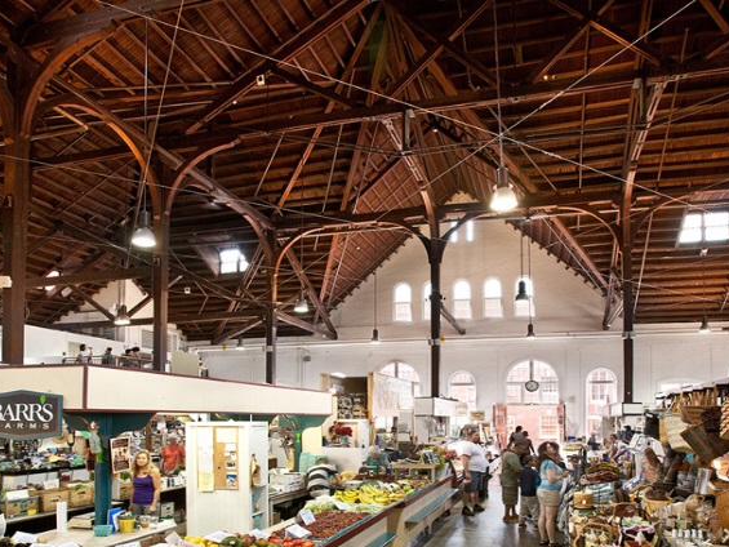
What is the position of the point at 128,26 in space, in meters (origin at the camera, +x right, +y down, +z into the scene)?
(-3.50, -3.66, 10.82)

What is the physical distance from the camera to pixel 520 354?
2372cm

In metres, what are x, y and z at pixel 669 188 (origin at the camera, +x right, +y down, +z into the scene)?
(6.93, -1.92, 16.28)

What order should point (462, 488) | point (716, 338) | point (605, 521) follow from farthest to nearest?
point (716, 338), point (462, 488), point (605, 521)

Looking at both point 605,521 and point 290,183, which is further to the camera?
point 290,183

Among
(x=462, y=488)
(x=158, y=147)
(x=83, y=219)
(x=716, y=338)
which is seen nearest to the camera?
(x=158, y=147)

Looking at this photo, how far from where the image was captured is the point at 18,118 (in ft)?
29.9

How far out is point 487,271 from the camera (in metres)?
24.1

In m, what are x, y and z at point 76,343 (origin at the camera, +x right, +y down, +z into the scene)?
(-8.34, 2.04, 21.21)

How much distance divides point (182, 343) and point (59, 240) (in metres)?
8.20

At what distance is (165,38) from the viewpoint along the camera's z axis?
36.5 feet

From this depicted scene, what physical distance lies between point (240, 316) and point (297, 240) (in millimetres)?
2804

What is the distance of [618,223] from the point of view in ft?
51.0

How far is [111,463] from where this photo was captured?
21.8ft

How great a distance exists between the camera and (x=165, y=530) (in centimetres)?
768

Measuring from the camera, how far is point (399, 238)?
2452 cm

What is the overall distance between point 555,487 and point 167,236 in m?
7.74

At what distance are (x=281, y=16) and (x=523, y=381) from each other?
15.8 m

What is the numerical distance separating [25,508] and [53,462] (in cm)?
314

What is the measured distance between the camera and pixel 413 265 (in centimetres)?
2489

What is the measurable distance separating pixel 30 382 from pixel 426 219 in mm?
12222

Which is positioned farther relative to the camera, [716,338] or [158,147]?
[716,338]

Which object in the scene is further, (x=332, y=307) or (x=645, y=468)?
(x=332, y=307)
